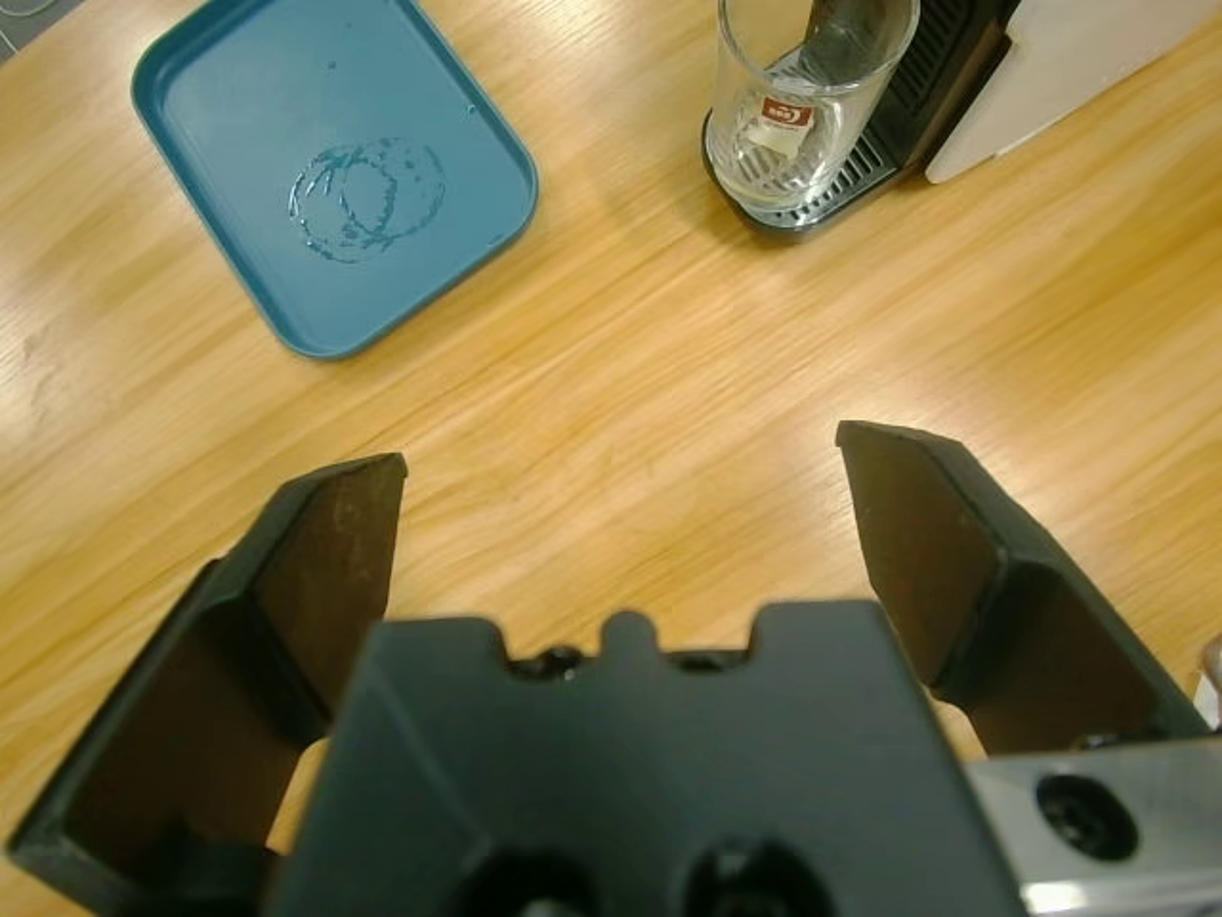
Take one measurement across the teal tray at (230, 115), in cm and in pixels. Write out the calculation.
Actual span: about 17.1 cm
Opposite edges: (209, 229), (456, 55)
Span in pixels = sqrt((456 - 209)^2 + (229 - 55)^2) = 302 px
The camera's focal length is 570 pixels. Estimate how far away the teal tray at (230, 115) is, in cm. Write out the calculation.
Depth = focal length * actual span / span in pixels = 570 * 17.1 / 302 = 32.3 cm
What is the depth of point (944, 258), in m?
0.299
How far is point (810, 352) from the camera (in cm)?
30.1
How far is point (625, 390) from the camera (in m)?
0.306
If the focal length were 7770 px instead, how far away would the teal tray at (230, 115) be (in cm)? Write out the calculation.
Depth = focal length * actual span / span in pixels = 7770 * 17.1 / 302 = 440.0 cm
